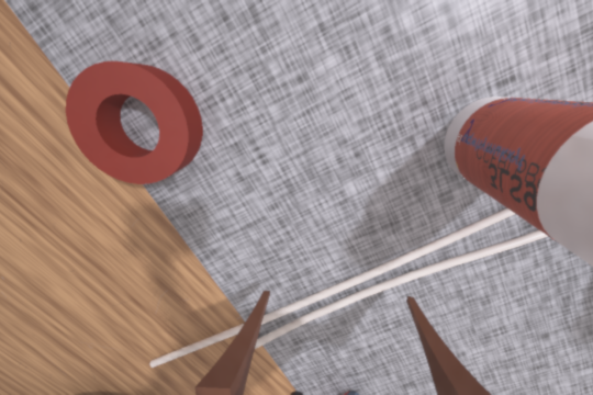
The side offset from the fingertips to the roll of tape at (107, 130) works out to 5 inches left.
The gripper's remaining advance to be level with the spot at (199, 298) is 1 inch.
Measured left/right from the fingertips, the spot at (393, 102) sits 1 inch right.
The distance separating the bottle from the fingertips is 5 inches.
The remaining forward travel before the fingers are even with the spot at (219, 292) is 1 inch.
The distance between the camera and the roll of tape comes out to 6 inches.
